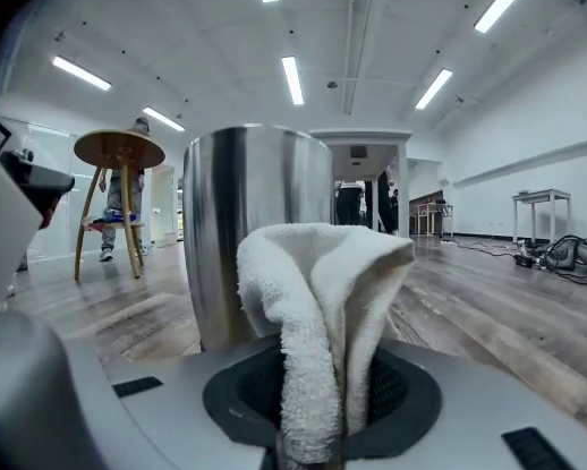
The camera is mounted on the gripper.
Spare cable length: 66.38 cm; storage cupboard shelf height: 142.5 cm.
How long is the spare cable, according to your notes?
66.38 cm
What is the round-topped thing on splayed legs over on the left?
It is a small round wooden table or stool.
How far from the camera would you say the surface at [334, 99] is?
12.0ft
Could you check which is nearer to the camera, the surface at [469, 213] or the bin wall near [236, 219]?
The bin wall near [236, 219]
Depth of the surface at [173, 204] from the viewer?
16.4ft
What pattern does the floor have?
Wood-grain planks
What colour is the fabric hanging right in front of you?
White or cream
